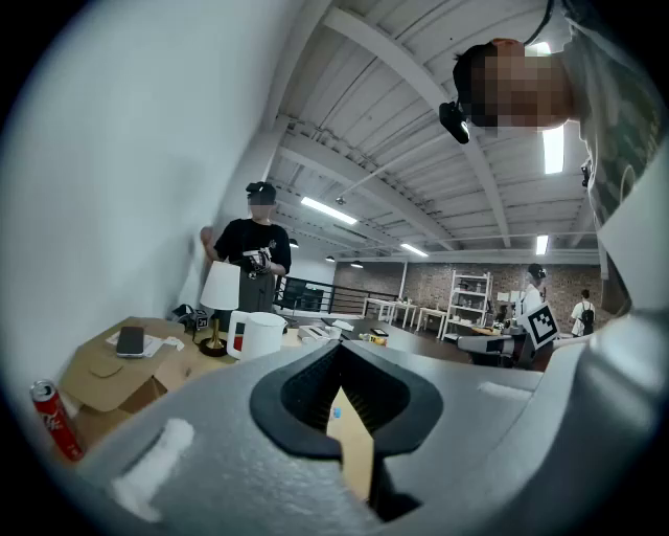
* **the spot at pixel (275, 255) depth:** 1.06 m.
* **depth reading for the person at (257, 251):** 0.80 m.
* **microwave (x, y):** No microwave visible.
